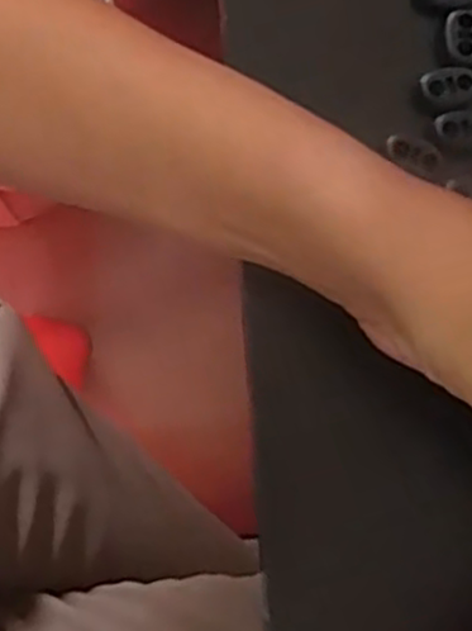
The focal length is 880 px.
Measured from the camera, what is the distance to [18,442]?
0.45 meters

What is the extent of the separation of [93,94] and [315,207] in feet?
0.24

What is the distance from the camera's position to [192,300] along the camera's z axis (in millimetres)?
1135

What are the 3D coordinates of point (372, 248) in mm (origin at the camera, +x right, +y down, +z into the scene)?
(36, -18, 239)

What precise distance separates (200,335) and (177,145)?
90.3 centimetres

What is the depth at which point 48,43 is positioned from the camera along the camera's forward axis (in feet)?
0.81

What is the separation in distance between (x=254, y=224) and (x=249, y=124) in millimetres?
29

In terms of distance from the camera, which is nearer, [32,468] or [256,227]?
[256,227]

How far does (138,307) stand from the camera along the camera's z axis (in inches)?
44.98

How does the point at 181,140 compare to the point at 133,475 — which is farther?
the point at 133,475

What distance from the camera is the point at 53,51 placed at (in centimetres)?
24.7

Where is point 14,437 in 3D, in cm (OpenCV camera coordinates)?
(-11.2, 6.0, 45.0)

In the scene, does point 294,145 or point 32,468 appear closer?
point 294,145

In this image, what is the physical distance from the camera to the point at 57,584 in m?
0.45

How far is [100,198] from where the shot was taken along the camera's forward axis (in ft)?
0.87

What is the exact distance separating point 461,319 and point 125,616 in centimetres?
26.9

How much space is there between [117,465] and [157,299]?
671mm

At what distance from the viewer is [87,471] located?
0.47 m

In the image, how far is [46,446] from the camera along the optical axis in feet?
1.50

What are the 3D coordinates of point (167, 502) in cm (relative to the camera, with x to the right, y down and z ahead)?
(-3.7, 9.6, 47.9)
